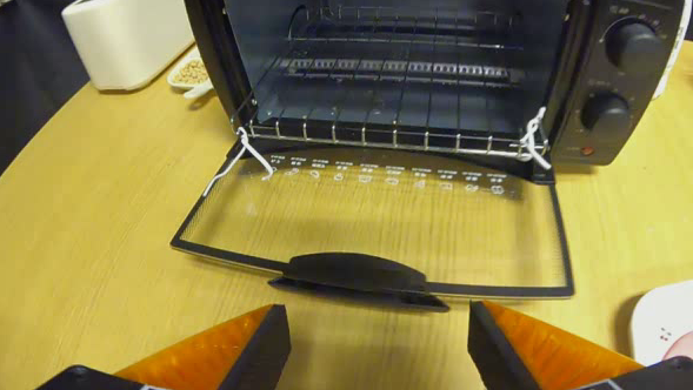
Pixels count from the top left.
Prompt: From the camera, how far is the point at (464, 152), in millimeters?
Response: Maybe 272 millimeters.

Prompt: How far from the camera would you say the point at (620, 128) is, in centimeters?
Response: I'd say 22.4 centimeters.

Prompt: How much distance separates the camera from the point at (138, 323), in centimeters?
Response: Estimated at 24.8 centimeters.

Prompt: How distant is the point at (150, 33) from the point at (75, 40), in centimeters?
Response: Approximately 11.0 centimeters.

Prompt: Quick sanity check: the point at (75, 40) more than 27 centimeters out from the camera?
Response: Yes

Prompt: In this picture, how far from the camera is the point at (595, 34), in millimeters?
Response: Estimated at 181 millimeters.

